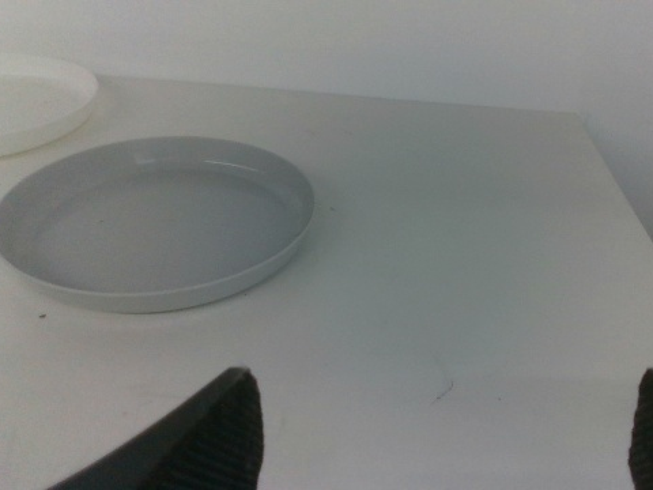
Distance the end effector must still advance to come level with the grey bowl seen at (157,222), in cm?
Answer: Something like 28 centimetres.
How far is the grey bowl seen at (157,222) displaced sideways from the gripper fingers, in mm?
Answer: It comes to 178 millimetres to the left.
